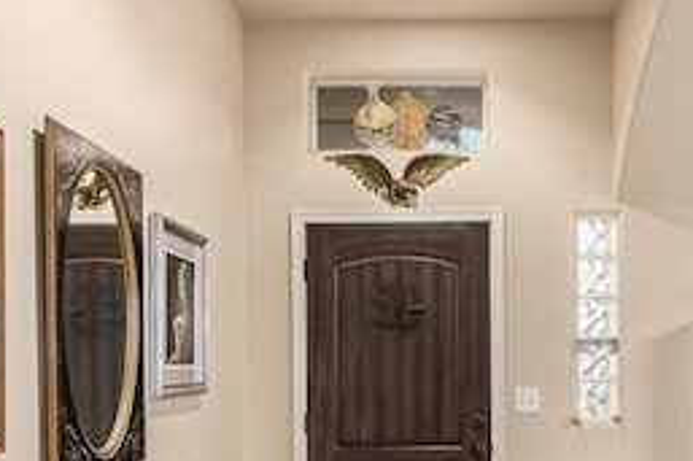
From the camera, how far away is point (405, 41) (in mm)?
4780

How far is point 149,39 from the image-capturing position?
3.27m

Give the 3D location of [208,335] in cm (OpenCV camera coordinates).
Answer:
(-56, 44, 384)

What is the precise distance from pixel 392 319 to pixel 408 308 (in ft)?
0.32

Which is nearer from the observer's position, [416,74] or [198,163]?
[198,163]

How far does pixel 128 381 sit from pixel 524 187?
251cm

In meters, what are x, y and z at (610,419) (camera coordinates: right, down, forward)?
(1.32, 0.94, 4.42)

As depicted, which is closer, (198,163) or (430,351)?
(198,163)

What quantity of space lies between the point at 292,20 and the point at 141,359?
2.45 m

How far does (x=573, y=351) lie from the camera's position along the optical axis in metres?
4.50

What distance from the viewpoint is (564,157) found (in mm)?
4628

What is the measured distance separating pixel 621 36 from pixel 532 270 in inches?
47.0

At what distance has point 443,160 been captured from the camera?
3.77 meters

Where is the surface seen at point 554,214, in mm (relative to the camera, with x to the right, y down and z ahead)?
(1048, -75, 4595)

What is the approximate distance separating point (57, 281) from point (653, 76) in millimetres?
2685

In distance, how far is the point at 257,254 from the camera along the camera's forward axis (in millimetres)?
4734

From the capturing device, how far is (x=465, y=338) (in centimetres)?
456

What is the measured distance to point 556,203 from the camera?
15.1 feet

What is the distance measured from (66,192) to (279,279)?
7.63 feet

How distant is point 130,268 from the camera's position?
283cm
